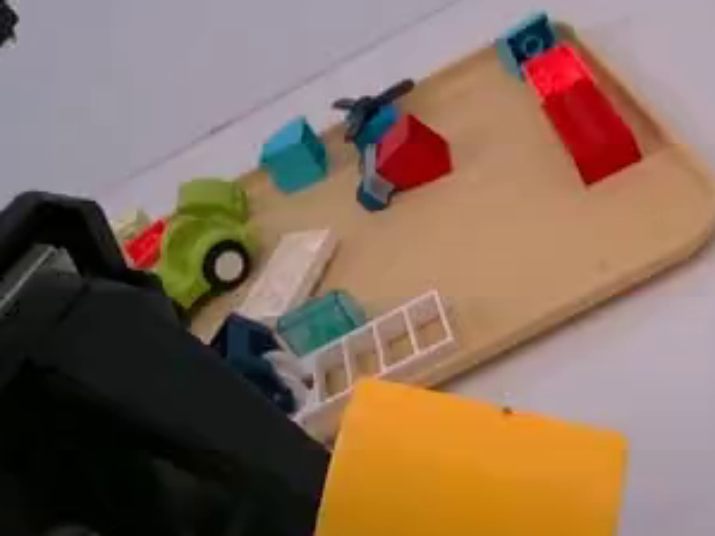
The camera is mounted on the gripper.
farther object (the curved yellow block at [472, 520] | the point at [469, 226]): The point at [469, 226]
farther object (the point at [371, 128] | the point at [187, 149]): The point at [187, 149]
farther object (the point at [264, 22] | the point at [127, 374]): The point at [264, 22]
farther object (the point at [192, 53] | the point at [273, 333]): The point at [192, 53]
